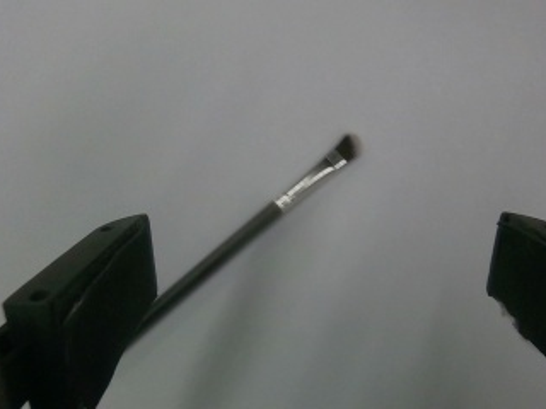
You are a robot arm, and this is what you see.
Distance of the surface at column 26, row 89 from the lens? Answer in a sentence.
From the lens, the surface at column 26, row 89 is about 19.7 cm away.
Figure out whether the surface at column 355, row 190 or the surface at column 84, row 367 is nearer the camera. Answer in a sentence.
Of the surface at column 84, row 367 and the surface at column 355, row 190, nearest the camera position is the surface at column 84, row 367.
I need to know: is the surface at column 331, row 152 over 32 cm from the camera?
no
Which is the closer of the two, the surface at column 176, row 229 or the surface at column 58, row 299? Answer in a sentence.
Looking at the surface at column 176, row 229 and the surface at column 58, row 299, the camera sits closer to the surface at column 58, row 299.
